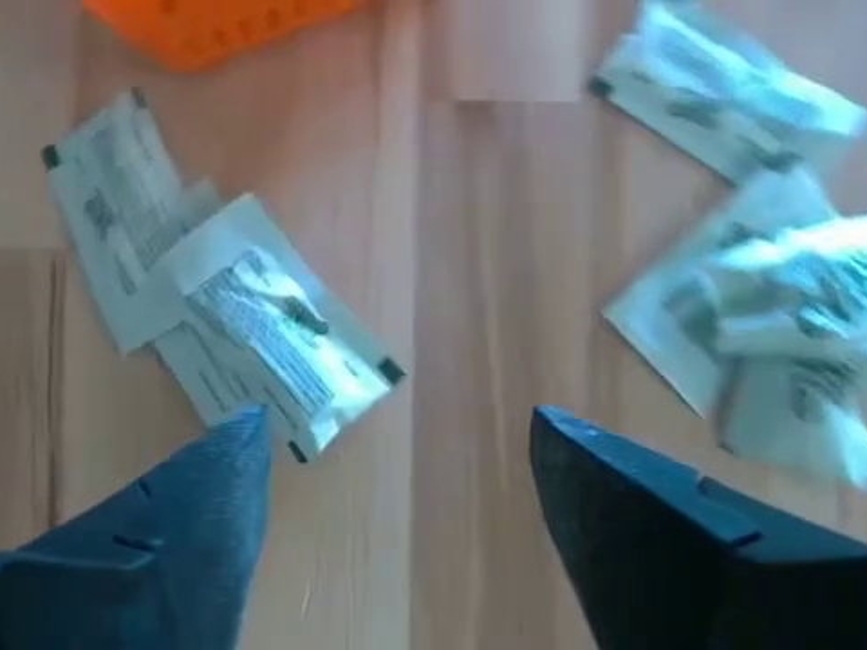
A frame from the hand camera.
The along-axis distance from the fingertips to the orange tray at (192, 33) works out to 6.1 cm.
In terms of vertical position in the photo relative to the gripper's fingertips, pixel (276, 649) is further down.
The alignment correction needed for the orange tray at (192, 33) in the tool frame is 4.9 cm to the left and 7.3 cm up.
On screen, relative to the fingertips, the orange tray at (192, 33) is higher.
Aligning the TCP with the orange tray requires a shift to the left.
